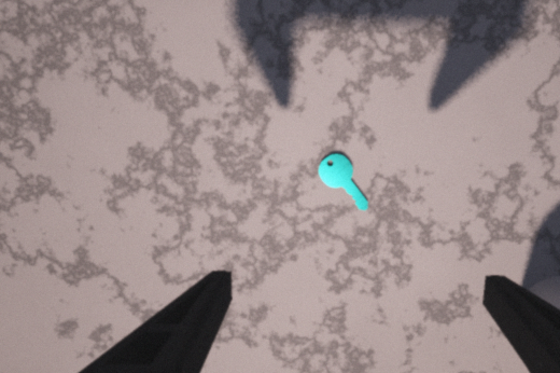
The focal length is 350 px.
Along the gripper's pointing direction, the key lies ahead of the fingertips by 10.3 cm.
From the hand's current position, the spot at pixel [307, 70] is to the left.
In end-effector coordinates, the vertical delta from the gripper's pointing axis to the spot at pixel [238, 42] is 8.0 cm up.
